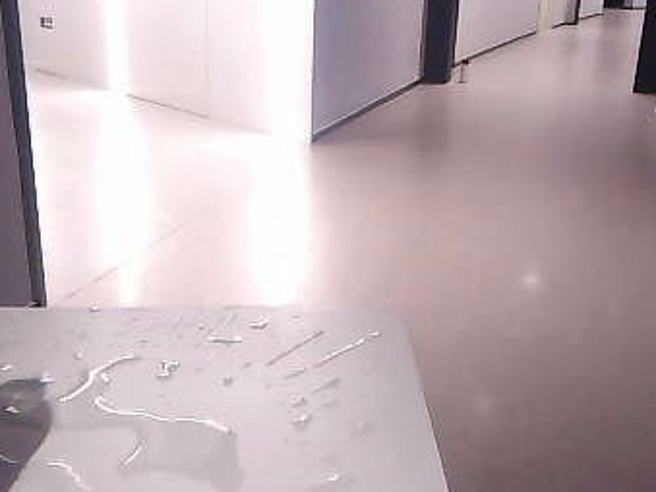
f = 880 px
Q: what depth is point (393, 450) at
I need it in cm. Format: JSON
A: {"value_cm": 49.3}
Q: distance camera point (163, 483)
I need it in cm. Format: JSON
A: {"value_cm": 45.0}
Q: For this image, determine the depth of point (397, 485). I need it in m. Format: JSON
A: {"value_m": 0.459}
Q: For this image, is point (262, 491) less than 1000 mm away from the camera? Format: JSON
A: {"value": true}
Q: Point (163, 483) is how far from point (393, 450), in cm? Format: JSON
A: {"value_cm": 13.1}
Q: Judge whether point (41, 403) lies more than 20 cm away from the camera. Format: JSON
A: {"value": true}
